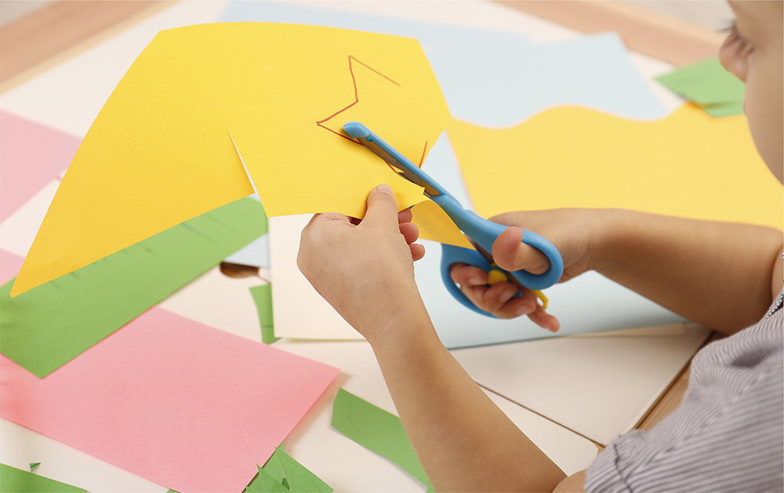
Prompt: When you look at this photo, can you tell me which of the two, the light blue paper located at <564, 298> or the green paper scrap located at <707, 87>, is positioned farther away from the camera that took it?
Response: The green paper scrap

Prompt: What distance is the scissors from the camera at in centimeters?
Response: 52.4 cm

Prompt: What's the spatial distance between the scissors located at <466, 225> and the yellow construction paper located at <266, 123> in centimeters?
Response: 12.7 cm

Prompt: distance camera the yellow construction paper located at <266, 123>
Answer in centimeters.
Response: 46.6 cm

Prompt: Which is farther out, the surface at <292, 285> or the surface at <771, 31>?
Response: The surface at <292, 285>

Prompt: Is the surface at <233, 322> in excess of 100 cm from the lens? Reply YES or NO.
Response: NO

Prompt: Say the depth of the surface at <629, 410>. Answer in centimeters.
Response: 53.4 cm

